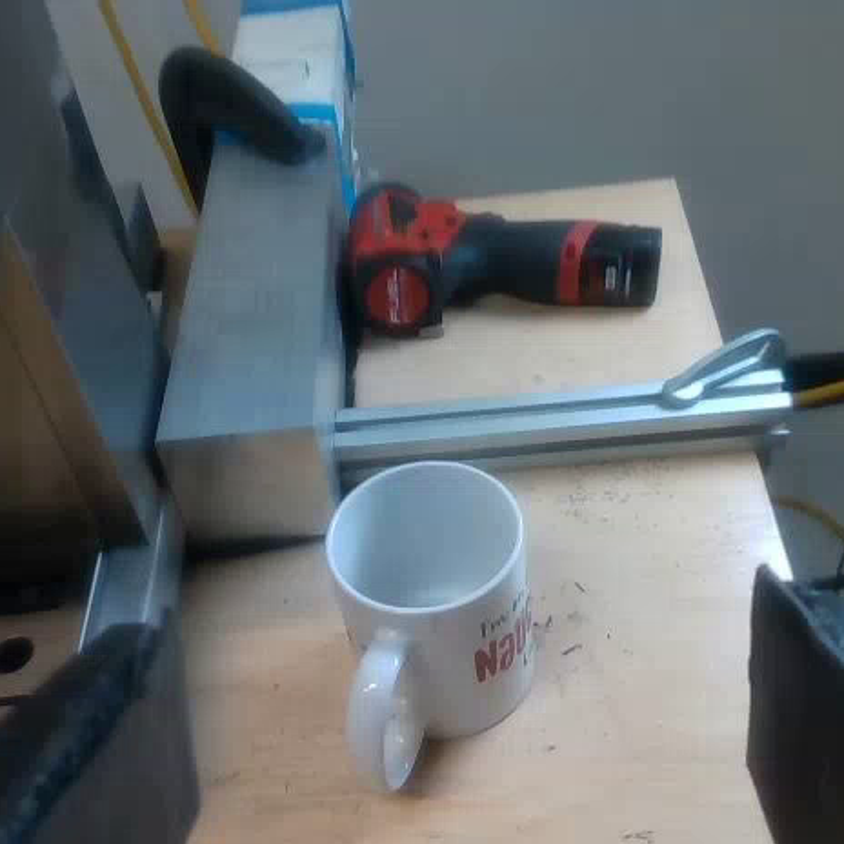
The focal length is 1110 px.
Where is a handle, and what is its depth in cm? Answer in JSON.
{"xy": [386, 728], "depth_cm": 42.7}
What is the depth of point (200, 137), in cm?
76.4
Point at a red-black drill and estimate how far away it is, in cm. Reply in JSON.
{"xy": [422, 255], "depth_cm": 65.5}
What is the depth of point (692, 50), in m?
1.218
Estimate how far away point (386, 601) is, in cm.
49.8
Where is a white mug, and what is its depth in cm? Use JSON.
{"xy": [426, 550], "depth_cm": 49.7}
